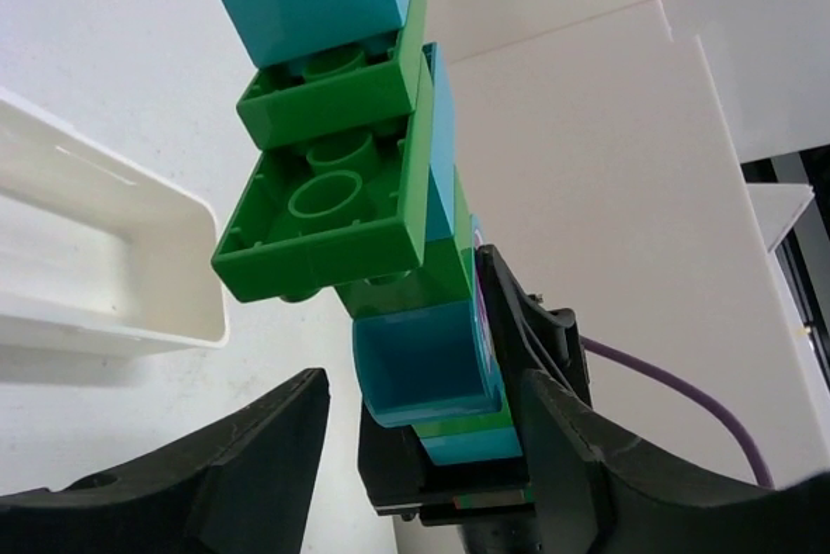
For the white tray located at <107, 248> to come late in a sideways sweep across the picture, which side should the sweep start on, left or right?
Right
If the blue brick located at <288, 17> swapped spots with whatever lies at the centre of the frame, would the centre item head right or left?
Left
